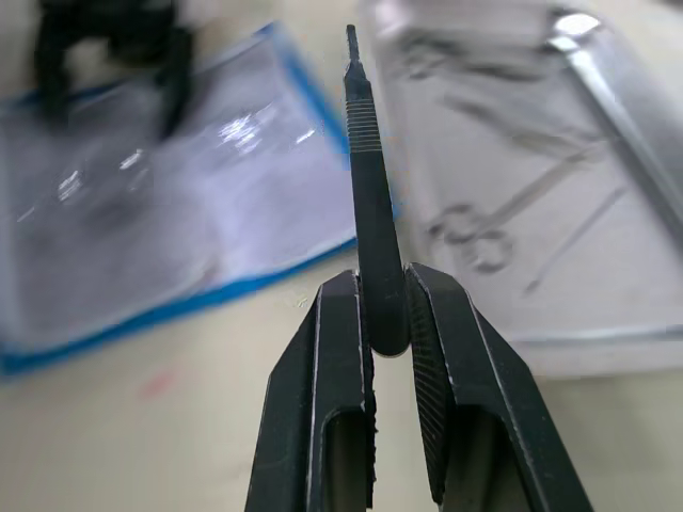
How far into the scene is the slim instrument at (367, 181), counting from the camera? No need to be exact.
Maybe 11 centimeters.
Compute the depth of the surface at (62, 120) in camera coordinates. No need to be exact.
Estimated at 22 centimeters.
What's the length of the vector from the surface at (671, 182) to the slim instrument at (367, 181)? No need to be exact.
Best guess: 26 centimeters.
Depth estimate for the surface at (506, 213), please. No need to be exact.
About 24 centimeters from the camera.
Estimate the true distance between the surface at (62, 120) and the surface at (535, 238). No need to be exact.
27 centimeters or so.
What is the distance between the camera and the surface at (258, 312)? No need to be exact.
19 centimeters or so.
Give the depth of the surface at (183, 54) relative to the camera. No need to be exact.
It's about 25 centimeters away.
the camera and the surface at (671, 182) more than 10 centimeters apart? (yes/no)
yes
